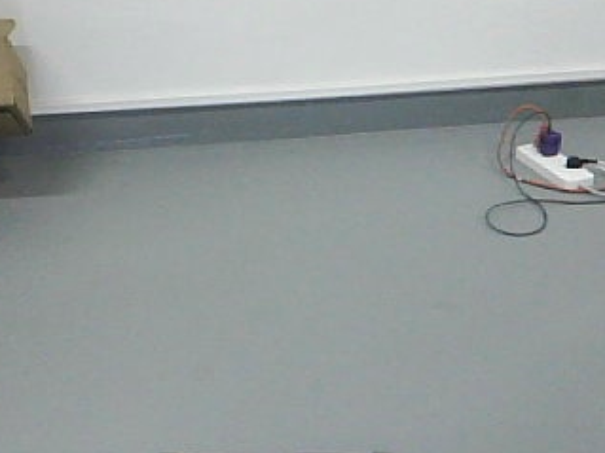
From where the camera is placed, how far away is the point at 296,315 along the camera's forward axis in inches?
68.63

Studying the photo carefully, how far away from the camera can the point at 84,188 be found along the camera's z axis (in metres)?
2.201

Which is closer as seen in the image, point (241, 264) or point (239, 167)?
point (241, 264)

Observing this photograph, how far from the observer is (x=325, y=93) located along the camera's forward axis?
2.390m

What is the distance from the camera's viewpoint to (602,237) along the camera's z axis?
6.532ft

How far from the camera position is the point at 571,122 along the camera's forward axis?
2.503m

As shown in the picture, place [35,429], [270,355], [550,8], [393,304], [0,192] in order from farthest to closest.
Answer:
[550,8] > [0,192] > [393,304] > [270,355] > [35,429]

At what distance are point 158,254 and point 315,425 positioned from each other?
614mm

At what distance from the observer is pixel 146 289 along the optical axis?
1.823 metres

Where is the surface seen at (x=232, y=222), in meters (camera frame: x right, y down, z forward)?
(-0.154, -0.008, 2.052)

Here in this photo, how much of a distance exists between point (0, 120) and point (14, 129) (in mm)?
53

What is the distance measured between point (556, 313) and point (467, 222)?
361mm

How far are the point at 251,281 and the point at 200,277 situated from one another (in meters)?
0.104

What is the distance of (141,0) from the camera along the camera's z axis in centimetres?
221.0

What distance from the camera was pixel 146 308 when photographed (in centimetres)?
176.4

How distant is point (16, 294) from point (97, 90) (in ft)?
2.244

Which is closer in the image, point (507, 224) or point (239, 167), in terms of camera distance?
point (507, 224)

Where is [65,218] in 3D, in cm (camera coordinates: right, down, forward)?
(-52.5, -1.7, 207.7)

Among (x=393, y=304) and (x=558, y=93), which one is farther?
(x=558, y=93)

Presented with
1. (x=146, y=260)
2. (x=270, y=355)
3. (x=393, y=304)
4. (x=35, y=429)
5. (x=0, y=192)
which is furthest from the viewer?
(x=0, y=192)

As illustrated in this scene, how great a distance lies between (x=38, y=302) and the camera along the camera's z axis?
5.861 feet

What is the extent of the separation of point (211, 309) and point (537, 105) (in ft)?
3.840

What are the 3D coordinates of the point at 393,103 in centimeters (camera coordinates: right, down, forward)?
(23.1, -31.4, 243.2)
